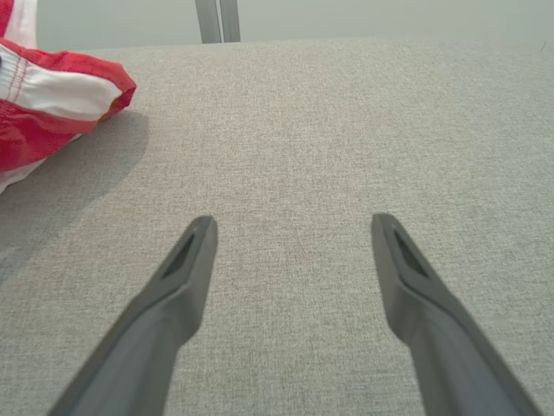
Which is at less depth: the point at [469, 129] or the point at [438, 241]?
point at [438, 241]
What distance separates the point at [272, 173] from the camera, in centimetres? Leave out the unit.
26.2
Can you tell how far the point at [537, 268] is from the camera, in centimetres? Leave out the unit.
21.2
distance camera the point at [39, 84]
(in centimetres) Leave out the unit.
20.1
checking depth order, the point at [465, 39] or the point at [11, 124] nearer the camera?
point at [11, 124]
